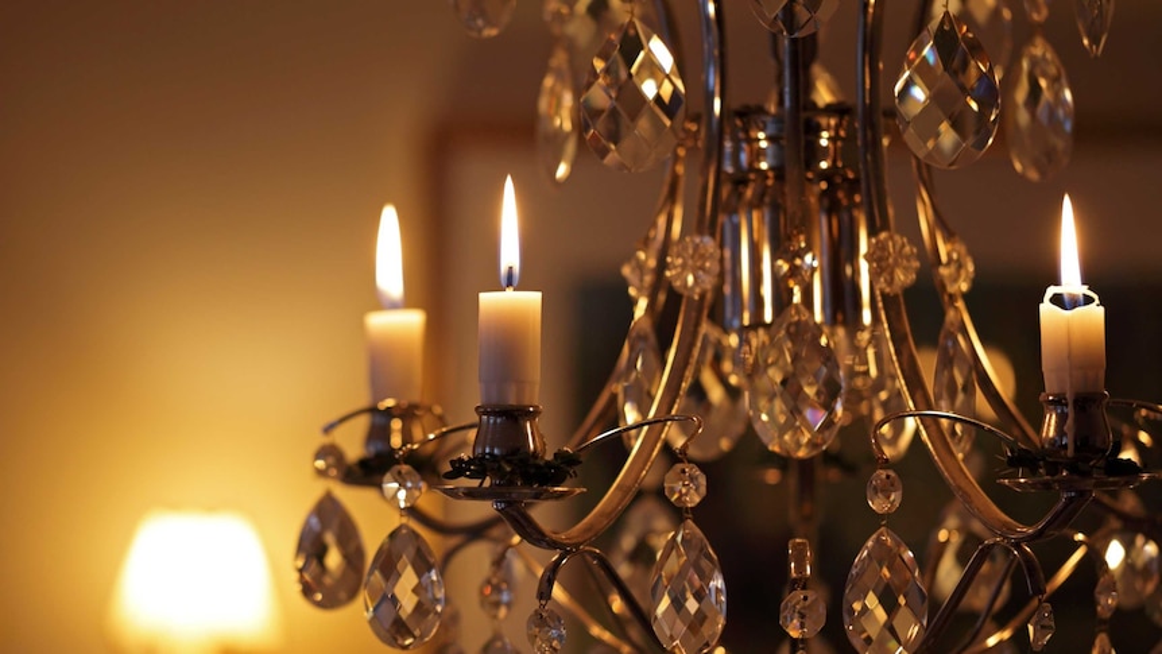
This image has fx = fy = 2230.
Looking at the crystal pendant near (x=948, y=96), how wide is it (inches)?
The true width of the crystal pendant near (x=948, y=96) is 1.3 in.
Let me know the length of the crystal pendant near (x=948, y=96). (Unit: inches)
Taking its longest dimension, the crystal pendant near (x=948, y=96) measures about 2.0 in.
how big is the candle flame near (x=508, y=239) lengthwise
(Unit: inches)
At its longest, the candle flame near (x=508, y=239) measures roughly 1.5 in.
